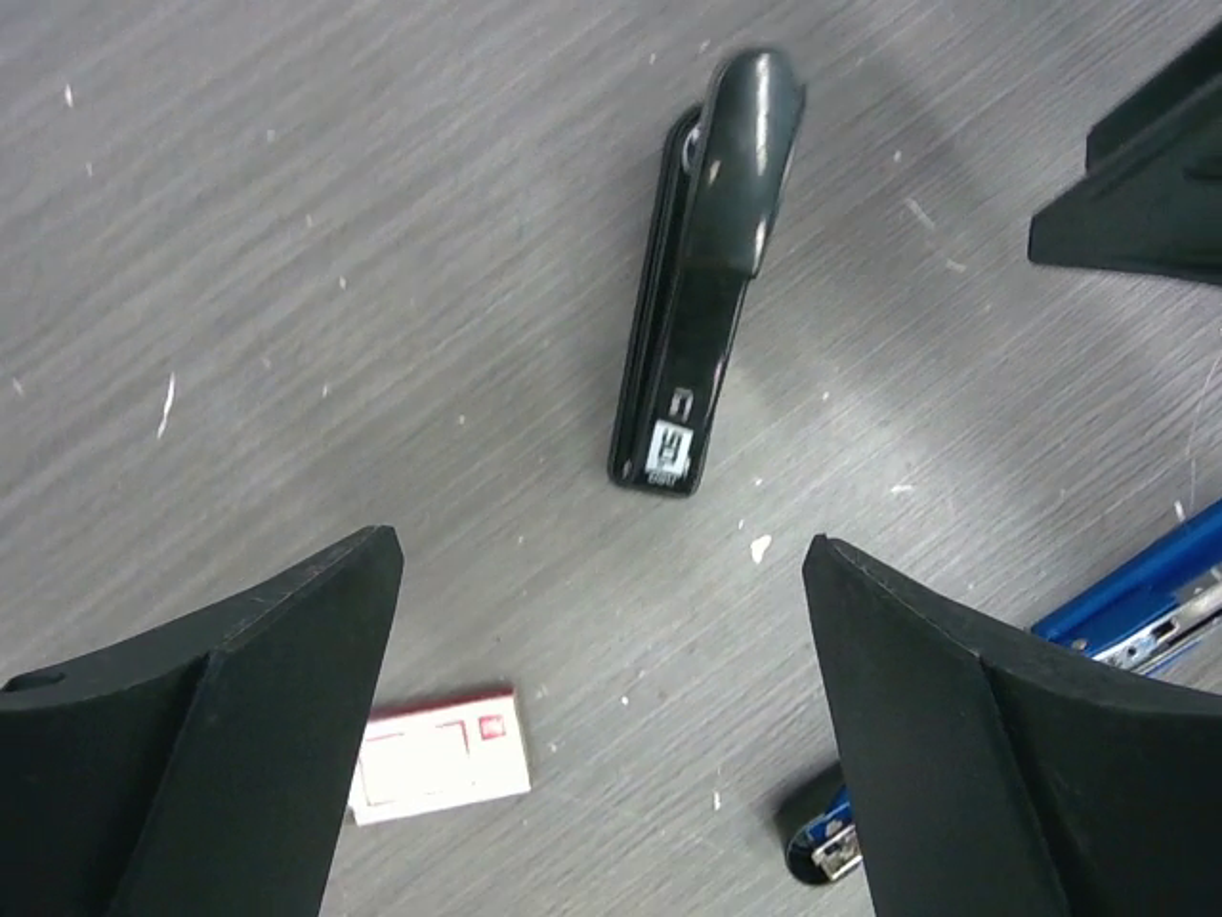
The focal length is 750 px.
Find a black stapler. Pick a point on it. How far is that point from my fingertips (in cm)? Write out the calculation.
Where the fingertips would meet: at (600, 546), depth ≈ 14.9 cm
Black stapler: at (728, 153), depth ≈ 21.4 cm
Forward = object depth - fingertip depth = 21.4 - 14.9 = 6.5 cm
Right of the fingertips ≈ 3.6 cm
Down from the fingertips ≈ -10.5 cm
Distance = √(forward² + right² + down²) = √(6.5² + 3.6² + (-10.5)²) = 12.9 cm
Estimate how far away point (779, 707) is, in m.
0.310
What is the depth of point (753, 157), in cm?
21.4
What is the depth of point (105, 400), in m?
0.288
